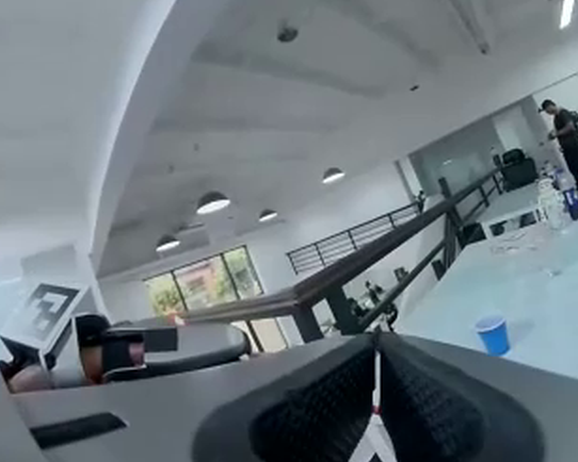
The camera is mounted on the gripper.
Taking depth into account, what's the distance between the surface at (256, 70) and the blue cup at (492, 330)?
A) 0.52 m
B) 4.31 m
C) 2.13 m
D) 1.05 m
B
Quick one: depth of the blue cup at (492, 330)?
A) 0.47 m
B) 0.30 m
A
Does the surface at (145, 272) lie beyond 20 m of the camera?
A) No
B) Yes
A
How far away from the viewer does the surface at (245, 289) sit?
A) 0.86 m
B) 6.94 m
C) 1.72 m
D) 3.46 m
B
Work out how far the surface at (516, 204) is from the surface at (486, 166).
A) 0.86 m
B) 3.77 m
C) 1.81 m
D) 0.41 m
B
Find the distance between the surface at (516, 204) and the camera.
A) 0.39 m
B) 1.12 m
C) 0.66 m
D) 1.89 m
D
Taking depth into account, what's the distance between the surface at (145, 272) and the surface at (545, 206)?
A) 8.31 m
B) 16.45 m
A
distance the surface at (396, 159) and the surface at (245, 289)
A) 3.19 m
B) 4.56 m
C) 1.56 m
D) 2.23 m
B
